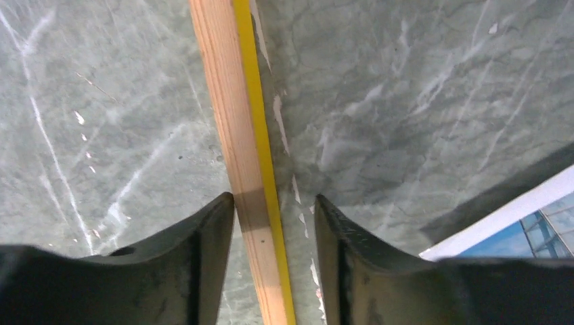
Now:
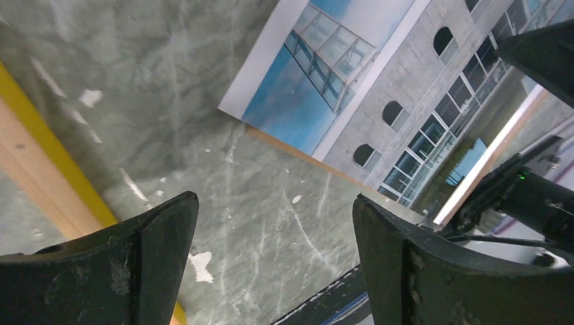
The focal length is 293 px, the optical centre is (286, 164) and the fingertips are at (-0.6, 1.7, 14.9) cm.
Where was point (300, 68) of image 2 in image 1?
[528, 244]
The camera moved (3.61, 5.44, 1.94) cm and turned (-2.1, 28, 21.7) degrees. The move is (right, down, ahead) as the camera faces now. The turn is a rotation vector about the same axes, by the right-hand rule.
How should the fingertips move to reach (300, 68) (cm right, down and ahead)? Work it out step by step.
Same point in image 1: (528, 244)
Lens distortion: small
With the camera's turn undone = (528, 244) rotated by (2.1, -28, -21.7) degrees = (355, 166)
Disparity in y = 166 - 68 = 98 px
Pixels from centre = 166 - 164 = 2 px
Depth = (focal length · move down - pixels from centre · move ahead) / disparity = (293 · 5.44 - 2 · 1.94) / 98 = (1593.92 - 3.88) / 98 = 1590.04 / 98 = 16.2 cm
Right of the camera = (x - centre x) · depth / focal length = (300 - 286) · 16.2 / 293 = 0.8 cm
Down from the camera = (y - centre y) · depth / focal length = (68 - 164) · 16.2 / 293 = -5.3 cm
From the fingertips = (right, down, depth) - fingertips = (0.8, -5.3, 16.2) - (-0.6, 1.7, 14.9) = (1.4, -7.0, 1.3) cm
Between the fingers? no
